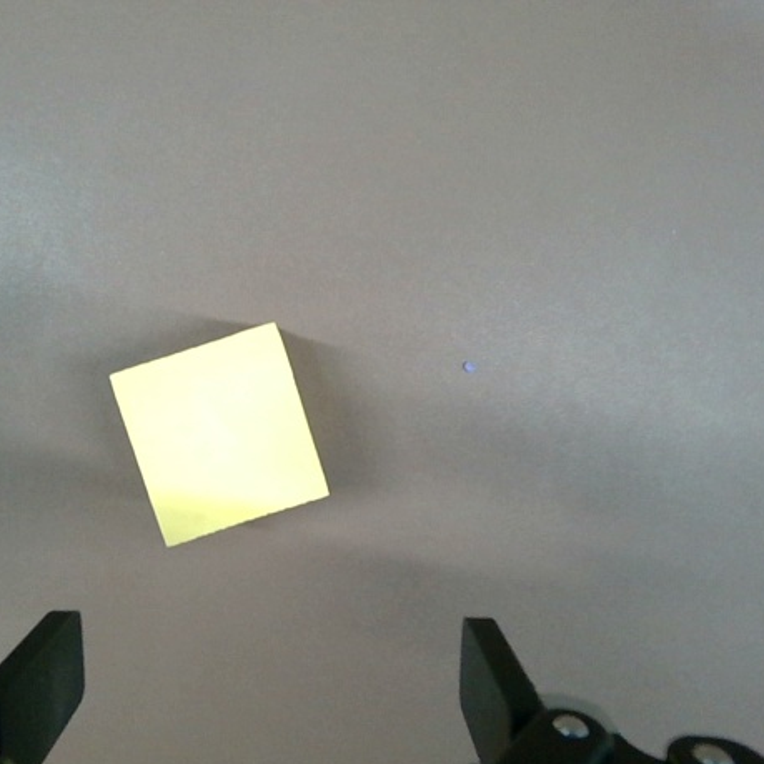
Prompt: The yellow block near [218, 433], relative to the gripper: left side or right side? Tell me briefly.
Response: Going by the photo, left.

Prompt: From the end effector's own viewpoint, up or down to point at the yellow block near [218, 433]? Tell me briefly.
Response: Up, as the camera sees it.

Prompt: Tell me how much farther the gripper must advance to line up with the yellow block near [218, 433]. (Unit: cm) Tell me briefly.
Response: Still 6.2 cm.

